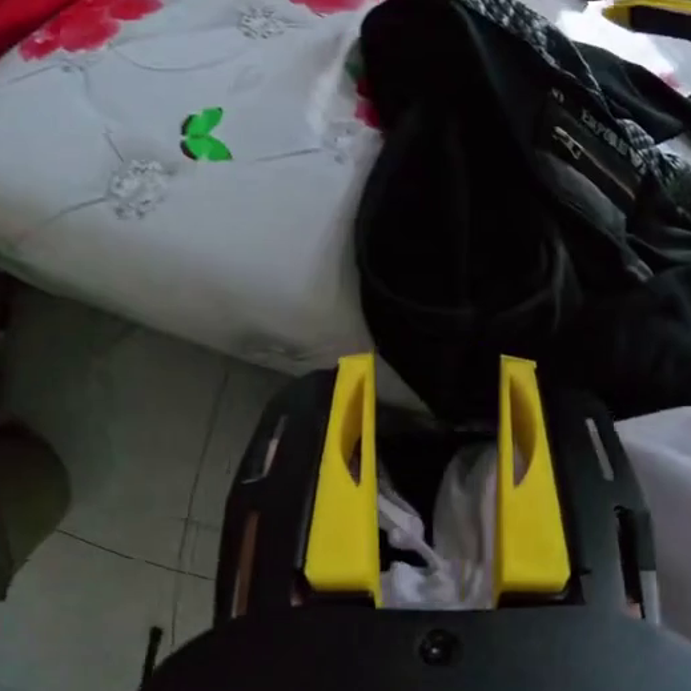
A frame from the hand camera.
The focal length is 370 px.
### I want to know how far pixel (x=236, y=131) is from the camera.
20.3 centimeters

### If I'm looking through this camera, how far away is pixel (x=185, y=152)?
19.5 centimeters

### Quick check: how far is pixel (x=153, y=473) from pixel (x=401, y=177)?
100.9 centimeters

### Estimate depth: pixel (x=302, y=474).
8.3 centimeters

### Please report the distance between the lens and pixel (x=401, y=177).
21.4 centimeters

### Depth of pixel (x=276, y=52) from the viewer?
21.5 centimeters

